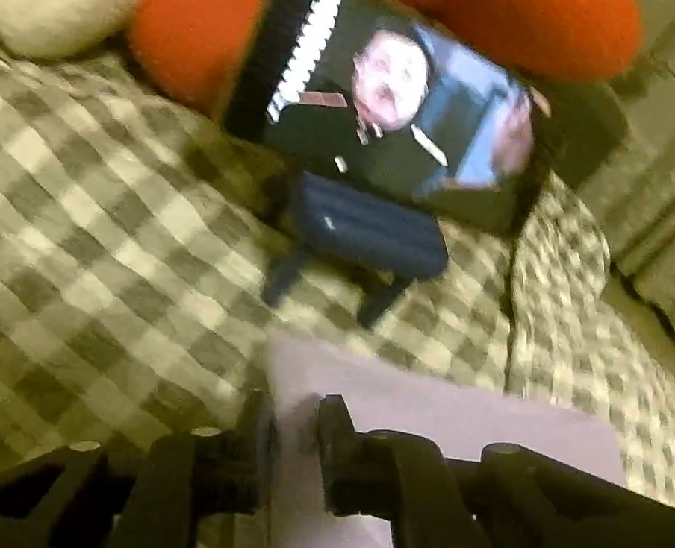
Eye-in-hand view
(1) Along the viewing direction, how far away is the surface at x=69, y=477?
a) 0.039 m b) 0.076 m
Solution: b) 0.076 m
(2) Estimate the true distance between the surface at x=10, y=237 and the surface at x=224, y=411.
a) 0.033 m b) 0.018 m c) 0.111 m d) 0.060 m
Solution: c) 0.111 m
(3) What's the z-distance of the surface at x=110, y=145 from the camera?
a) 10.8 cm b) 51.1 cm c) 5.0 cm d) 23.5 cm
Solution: d) 23.5 cm
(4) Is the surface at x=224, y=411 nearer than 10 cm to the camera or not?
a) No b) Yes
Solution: a) No
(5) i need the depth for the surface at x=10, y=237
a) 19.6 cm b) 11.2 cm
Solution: a) 19.6 cm
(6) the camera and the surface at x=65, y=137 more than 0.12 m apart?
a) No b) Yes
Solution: b) Yes
